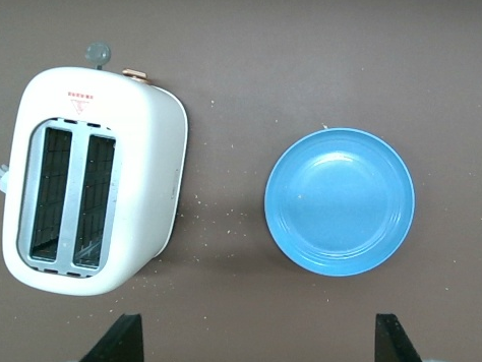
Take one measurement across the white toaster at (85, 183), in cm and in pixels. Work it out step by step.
Real span ≈ 21.6 cm
Edge pixels: (65, 293), (107, 72)
Span in the image = √((107 - 65)² + (293 - 72)²) = 225 px
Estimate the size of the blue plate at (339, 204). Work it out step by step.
Real span ≈ 19.9 cm
Edge pixels: (264, 202), (414, 202)
Span in the image = 414 - 264 = 150 px
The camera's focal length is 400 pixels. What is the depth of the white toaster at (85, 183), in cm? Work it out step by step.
Distance = focal length × real span / span in the image = 400 × 21.6 / 225 = 38.4 cm
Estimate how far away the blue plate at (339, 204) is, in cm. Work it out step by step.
Distance = focal length × real span / span in the image = 400 × 19.9 / 150 = 53.1 cm
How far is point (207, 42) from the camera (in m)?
0.520
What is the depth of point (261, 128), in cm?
53.2
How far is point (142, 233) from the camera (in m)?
0.401
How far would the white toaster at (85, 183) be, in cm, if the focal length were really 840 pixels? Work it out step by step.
Distance = focal length × real span / span in the image = 840 × 21.6 / 225 = 80.6 cm
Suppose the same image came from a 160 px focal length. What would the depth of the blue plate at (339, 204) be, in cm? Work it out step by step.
Distance = focal length × real span / span in the image = 160 × 19.9 / 150 = 21.2 cm
